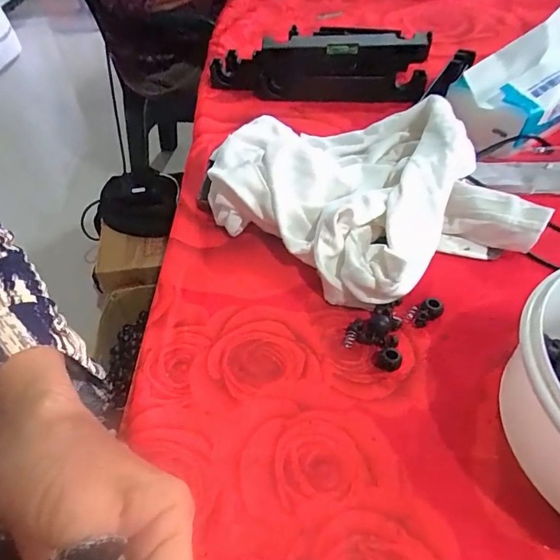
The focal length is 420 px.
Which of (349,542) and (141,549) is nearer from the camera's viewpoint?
(141,549)

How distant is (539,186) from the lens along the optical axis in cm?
39.7

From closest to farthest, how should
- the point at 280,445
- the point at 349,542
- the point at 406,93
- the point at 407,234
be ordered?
1. the point at 349,542
2. the point at 280,445
3. the point at 407,234
4. the point at 406,93

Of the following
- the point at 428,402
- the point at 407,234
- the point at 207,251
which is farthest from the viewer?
the point at 207,251

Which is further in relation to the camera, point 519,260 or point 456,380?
point 519,260

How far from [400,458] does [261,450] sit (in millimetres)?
83

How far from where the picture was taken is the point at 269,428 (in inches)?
10.14

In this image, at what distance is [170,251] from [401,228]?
7.46 inches

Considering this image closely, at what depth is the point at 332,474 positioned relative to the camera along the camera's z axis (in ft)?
0.788

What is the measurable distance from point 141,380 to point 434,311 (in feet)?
0.695

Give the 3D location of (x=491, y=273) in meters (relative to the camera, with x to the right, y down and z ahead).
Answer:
(0.165, -0.005, 0.341)

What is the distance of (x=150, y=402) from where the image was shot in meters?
0.266

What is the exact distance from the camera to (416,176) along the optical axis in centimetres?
34.4

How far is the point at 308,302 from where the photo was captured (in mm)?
325

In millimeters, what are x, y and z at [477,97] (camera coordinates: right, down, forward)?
(192, -178, 432)

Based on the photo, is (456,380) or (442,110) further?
(442,110)

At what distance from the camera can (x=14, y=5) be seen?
2047mm

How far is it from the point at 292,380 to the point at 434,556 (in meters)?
0.123

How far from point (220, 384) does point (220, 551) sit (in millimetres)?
97

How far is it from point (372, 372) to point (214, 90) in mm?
434

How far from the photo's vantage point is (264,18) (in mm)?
770

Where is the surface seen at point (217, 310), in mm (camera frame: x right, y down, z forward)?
(-48, 24, 320)

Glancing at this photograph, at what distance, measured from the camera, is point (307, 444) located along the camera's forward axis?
0.250 metres
